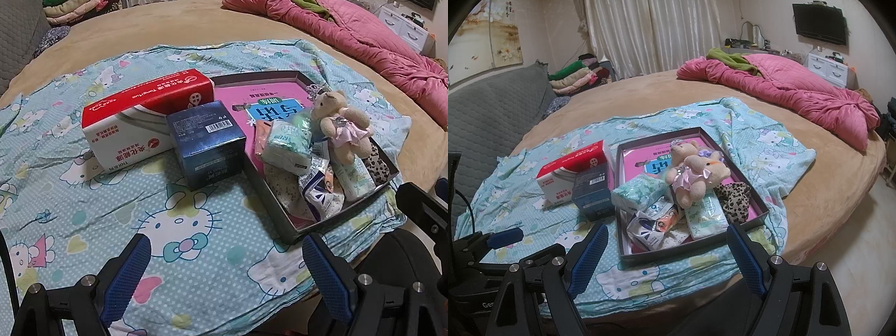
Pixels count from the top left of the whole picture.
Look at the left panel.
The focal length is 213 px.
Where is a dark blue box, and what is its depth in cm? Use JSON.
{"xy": [207, 143], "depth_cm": 22.2}
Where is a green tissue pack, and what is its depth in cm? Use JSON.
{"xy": [285, 147], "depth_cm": 20.7}
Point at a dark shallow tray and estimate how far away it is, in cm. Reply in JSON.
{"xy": [255, 176], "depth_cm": 25.0}
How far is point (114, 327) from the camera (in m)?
0.154
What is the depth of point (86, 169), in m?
0.270
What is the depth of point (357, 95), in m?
0.436
